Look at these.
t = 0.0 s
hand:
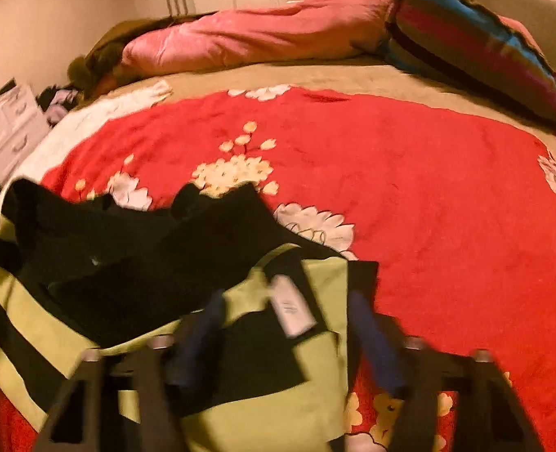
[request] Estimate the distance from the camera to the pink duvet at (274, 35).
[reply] Its depth is about 48.1 cm.
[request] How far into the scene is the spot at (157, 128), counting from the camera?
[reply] It's roughly 32.6 cm from the lens.
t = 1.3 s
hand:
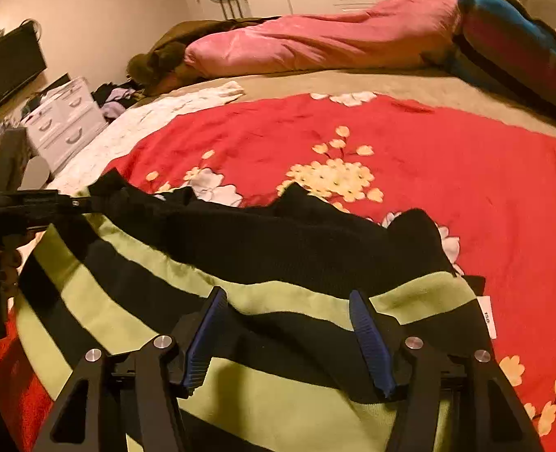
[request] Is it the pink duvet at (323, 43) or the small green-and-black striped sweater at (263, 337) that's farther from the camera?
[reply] That would be the pink duvet.
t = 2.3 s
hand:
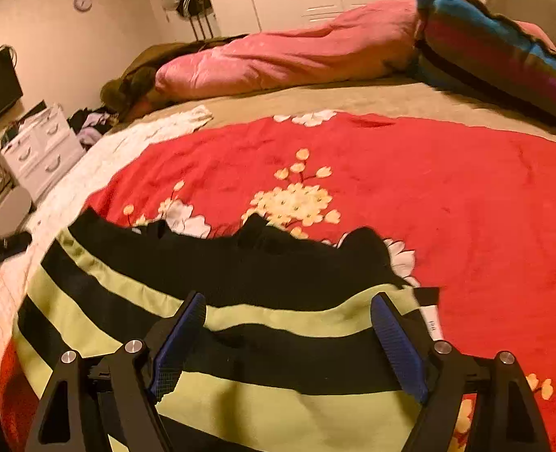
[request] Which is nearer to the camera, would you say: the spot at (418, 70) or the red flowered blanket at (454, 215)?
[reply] Looks like the red flowered blanket at (454, 215).
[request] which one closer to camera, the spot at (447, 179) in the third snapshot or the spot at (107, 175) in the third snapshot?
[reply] The spot at (447, 179) in the third snapshot is in front.
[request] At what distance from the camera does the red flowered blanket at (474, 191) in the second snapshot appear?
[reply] The camera is 17.9 cm from the red flowered blanket at (474, 191) in the second snapshot.
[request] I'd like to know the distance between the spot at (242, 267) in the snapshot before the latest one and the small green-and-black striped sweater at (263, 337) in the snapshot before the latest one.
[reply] approx 4.8 cm
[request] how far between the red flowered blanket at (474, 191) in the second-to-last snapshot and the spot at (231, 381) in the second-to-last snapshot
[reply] Just about 24.7 cm.
